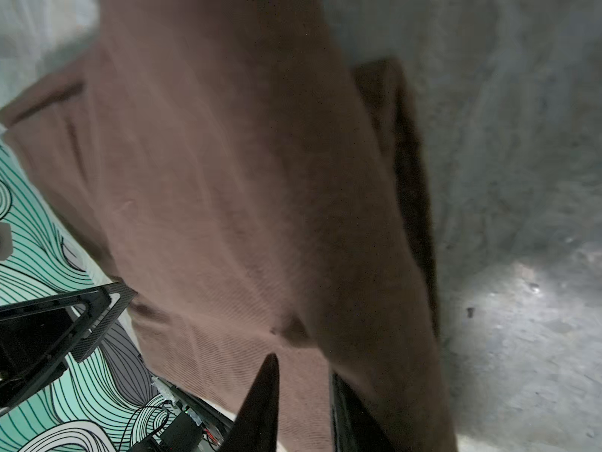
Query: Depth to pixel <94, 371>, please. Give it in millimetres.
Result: 644 millimeters
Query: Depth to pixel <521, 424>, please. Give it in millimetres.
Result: 102 millimeters
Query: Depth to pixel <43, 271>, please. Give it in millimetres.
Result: 592 millimeters
